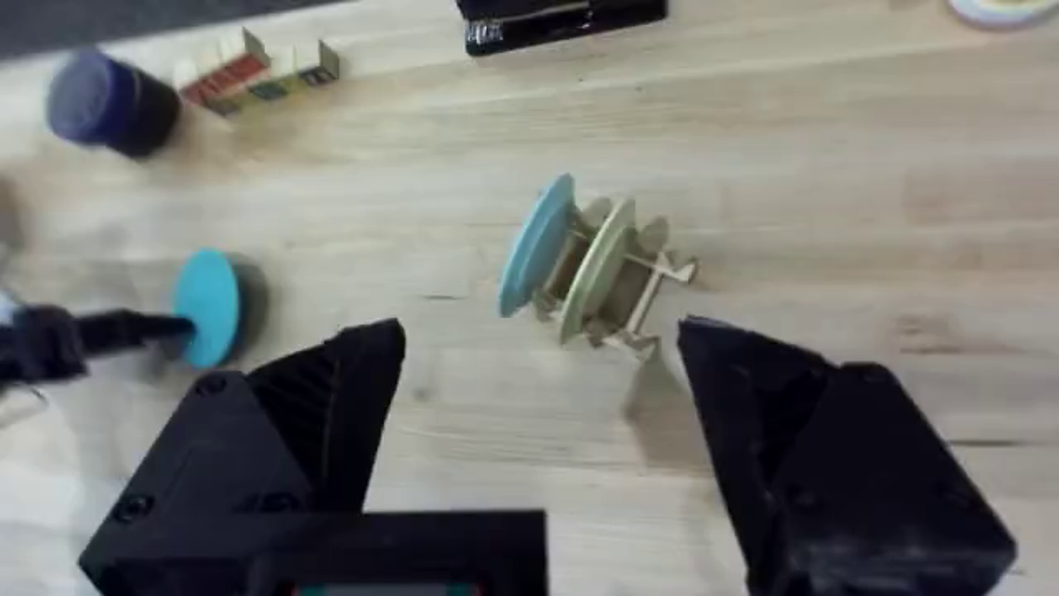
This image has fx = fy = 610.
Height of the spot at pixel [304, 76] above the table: 2.1cm
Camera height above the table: 47.3cm
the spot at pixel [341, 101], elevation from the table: 0.0cm
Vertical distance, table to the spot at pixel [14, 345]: 13.0cm
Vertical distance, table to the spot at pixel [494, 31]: 1.6cm
